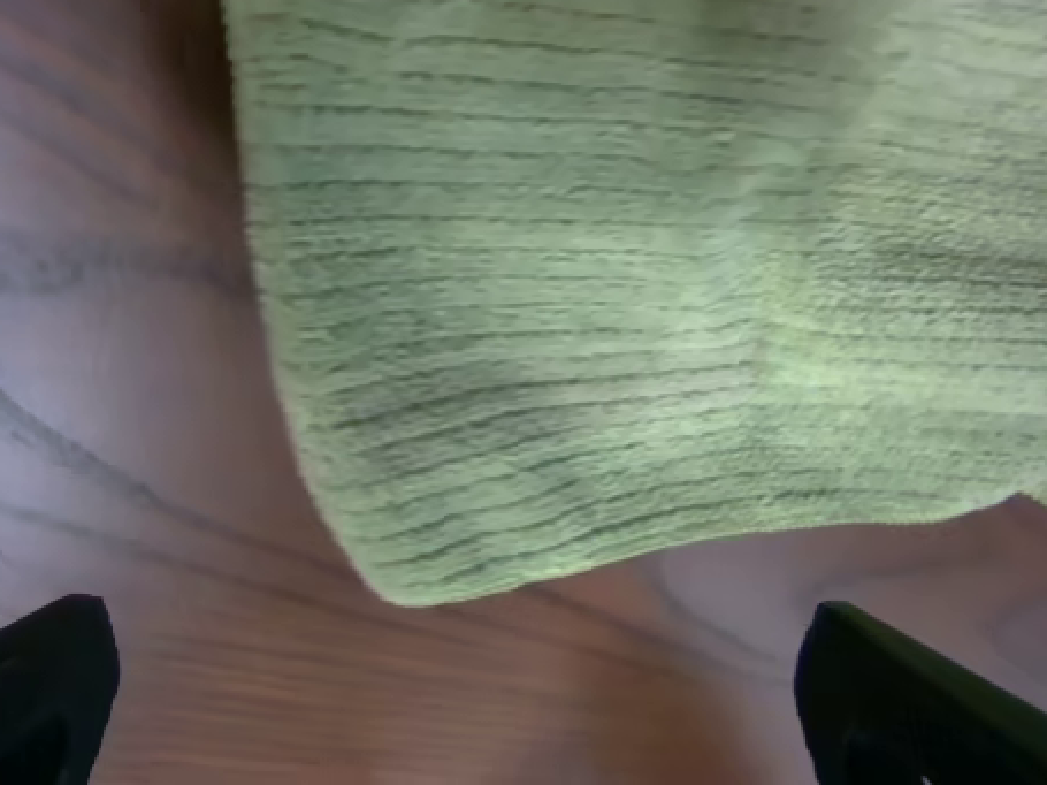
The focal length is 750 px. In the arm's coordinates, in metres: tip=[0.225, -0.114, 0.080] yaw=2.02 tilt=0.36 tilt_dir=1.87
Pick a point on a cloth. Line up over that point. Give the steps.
Cloth: pixel (716, 222)
Where the gripper would land: (308, 344)
Gap right in the picture ≈ 0.104 m
Gap up in the picture ≈ 0.018 m
Picture right, in the arm's axes = (cos(yaw), sin(yaw)) = (cos(2.02), sin(2.02)) = (-0.434, 0.901)
Picture up, in the arm's axes = (-sin(yaw), cos(yaw)) = (-0.901, -0.434)
Move = gap right × picture right + gap up × picture up = 0.104 × (-0.434, 0.901) + 0.018 × (-0.901, -0.434) = (-0.061, 0.086) m
Target = tip + move = (0.225, -0.114) + (-0.061, 0.086) = (0.164, -0.028) m
Length of the move = √((-0.061)² + 0.086²) = 0.105 m
Lined up to begin with (within 0.02 m)? 0.105 ≥ 0.02, so no
